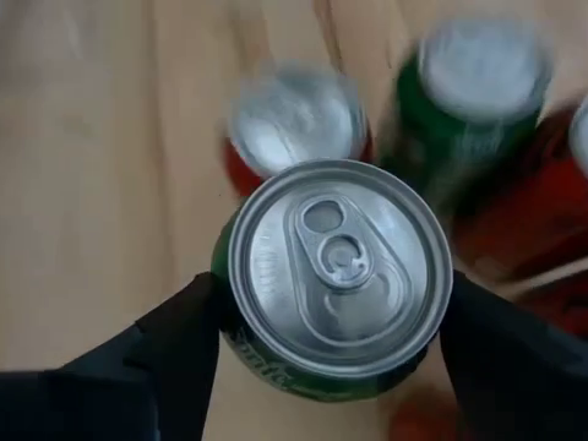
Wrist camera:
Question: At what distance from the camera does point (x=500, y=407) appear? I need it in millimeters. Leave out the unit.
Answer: 75

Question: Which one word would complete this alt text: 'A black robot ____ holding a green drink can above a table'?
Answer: Gripper

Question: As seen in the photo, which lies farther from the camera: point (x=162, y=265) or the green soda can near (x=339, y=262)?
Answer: point (x=162, y=265)

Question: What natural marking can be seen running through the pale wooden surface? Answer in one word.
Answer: Grain

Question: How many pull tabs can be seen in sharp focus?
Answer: There is one pull tab in sharp focus.

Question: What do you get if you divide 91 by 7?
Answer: Dividing 91 by 7 gives 13.

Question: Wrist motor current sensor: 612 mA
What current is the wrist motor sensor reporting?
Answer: The wrist motor current sensor reports 612 mA.

